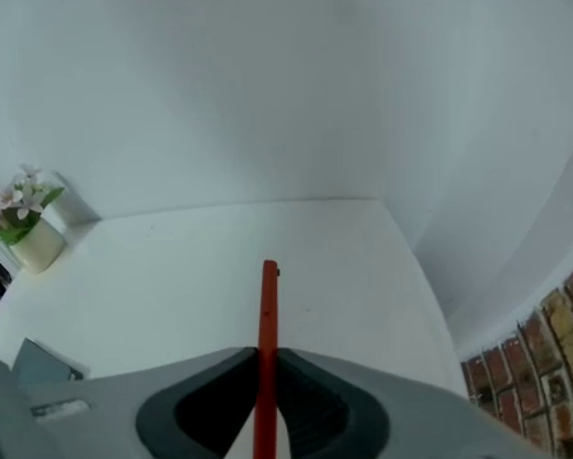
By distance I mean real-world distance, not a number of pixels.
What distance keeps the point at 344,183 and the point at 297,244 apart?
0.400 ft

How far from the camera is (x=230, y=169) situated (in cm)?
26.1

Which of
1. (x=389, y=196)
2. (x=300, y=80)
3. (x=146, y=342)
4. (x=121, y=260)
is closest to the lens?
(x=146, y=342)

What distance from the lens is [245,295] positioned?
0.577 feet

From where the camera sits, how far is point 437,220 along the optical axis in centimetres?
29.5

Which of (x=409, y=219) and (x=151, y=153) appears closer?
(x=151, y=153)

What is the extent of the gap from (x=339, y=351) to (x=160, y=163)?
0.327 metres

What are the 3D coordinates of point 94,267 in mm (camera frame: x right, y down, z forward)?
(-291, 51, 206)

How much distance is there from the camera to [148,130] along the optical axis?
0.215 m

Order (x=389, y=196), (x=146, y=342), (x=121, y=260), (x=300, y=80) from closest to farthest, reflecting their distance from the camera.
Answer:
(x=146, y=342)
(x=300, y=80)
(x=121, y=260)
(x=389, y=196)

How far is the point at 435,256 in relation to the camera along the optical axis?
31.6cm

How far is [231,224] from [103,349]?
0.218 metres

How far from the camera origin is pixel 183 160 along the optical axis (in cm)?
24.9

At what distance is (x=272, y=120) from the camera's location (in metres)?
0.221

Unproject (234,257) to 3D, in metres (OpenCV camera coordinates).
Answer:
(-0.060, 0.032, 0.214)

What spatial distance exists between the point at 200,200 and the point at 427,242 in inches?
16.46

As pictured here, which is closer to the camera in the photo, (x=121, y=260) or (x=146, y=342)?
(x=146, y=342)

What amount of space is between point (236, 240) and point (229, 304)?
8.9 centimetres

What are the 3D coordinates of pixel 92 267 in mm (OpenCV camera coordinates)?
(-299, 52, 206)

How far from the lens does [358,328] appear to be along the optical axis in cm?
14.9

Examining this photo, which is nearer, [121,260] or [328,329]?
[328,329]

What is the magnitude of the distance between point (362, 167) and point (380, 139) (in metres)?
0.044

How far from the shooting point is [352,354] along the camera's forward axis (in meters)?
0.133
